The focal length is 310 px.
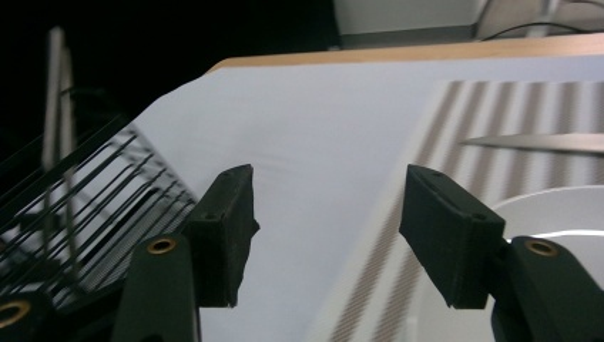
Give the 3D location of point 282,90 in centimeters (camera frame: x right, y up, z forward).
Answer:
(-2.7, 11.5, 44.4)

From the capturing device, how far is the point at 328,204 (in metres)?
0.266

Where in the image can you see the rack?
[79,214]

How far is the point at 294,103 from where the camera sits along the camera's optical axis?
1.336 ft

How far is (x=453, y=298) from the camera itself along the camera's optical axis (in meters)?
0.073

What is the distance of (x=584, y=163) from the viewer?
214mm

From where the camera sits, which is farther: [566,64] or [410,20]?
[410,20]

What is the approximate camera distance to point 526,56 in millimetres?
349

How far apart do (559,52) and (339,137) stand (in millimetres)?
261

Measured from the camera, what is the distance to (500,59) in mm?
328

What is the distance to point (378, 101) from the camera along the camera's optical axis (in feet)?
1.140

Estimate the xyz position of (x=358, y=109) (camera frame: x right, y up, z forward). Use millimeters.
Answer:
(64, 69, 350)

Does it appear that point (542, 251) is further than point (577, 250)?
No

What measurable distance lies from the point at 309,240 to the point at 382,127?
0.141 m

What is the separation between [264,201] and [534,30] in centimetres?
168.4

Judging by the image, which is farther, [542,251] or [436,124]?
[436,124]

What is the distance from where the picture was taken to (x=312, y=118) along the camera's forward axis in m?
0.367

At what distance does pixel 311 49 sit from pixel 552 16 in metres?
1.139

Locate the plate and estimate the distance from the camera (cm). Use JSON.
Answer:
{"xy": [563, 207], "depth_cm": 18.4}
